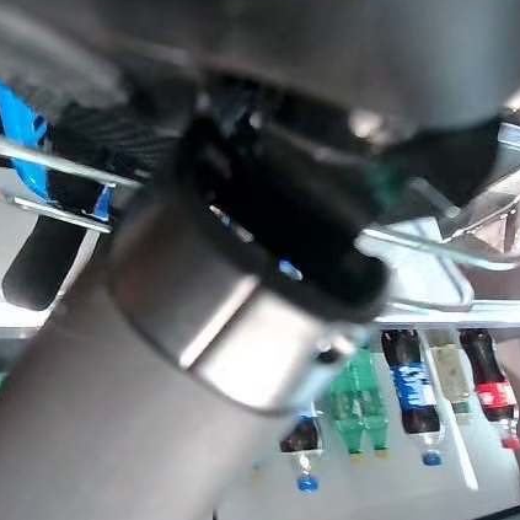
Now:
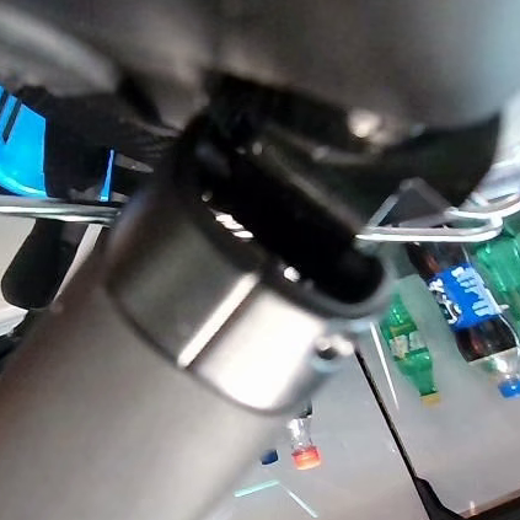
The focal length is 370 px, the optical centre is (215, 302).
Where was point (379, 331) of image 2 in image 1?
hidden
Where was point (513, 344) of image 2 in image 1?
[315, 446]
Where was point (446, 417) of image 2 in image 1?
[260, 492]
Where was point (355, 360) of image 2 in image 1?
hidden
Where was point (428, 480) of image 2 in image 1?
out of view
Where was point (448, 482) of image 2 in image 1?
out of view
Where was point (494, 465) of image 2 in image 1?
out of view
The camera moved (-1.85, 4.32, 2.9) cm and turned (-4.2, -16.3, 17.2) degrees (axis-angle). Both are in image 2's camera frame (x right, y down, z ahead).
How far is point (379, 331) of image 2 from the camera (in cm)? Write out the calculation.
Match in image 1: hidden, so can't triangulate
Depth ~ 66.4 cm
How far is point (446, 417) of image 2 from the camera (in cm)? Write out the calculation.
Match in image 1: (260, 492)
Lens distortion: small
Without the rotation = (260, 492) rotated by (4.2, 16.3, -17.2) degrees = (425, 437)
Disparity in x = 425 - 446 = -21 px
Pixels from centre = 425 - 215 = 210 px
Depth = (focal length * move right - pixels from centre * move ahead) / disparity = (370 * (-1.85) - 210 * 2.9) / (-21) = (-684.5 - 609) / (-21) = -1293.5 / (-21) = 61.6 cm
